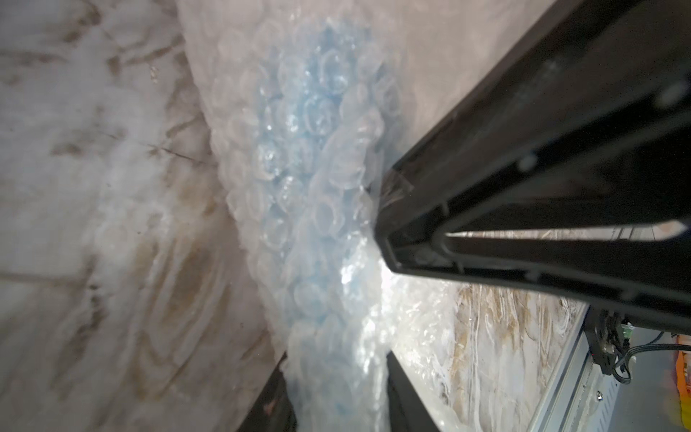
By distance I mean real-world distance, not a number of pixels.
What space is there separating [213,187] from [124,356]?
0.061 metres

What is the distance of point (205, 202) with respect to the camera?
0.315 feet

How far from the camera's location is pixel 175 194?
91mm

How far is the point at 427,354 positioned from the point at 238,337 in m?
0.109

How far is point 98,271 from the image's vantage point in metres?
0.079

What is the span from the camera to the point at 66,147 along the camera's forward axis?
78 mm

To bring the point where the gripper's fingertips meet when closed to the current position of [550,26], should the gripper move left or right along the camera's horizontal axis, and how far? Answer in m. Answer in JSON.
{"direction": "right", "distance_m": 0.043}

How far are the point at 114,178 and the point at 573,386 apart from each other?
1.321 ft

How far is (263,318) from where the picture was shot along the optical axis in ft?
0.337

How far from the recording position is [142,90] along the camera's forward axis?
0.292 feet

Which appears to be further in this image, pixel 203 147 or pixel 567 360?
pixel 567 360

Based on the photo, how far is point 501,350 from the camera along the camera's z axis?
0.622ft

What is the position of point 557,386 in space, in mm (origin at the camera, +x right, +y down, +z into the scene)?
(208, 151, 233)

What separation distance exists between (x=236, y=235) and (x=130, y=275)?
3.6cm

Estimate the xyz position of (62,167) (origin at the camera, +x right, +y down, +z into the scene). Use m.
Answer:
(-0.089, -0.015, 0.077)

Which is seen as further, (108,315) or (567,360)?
(567,360)

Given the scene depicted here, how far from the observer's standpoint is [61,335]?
0.241 feet

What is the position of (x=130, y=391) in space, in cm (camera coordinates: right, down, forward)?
(-7.1, 5.4, 8.0)

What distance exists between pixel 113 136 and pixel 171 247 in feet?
0.134

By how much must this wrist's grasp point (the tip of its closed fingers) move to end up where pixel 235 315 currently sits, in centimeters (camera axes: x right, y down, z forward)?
(-4.4, -1.4, 0.2)

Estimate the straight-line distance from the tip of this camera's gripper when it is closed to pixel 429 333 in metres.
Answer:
0.076

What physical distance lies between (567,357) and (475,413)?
0.164 metres

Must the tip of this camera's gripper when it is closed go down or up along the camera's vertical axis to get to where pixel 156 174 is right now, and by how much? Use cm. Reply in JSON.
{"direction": "up", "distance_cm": 6.6}

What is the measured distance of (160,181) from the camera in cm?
8.9
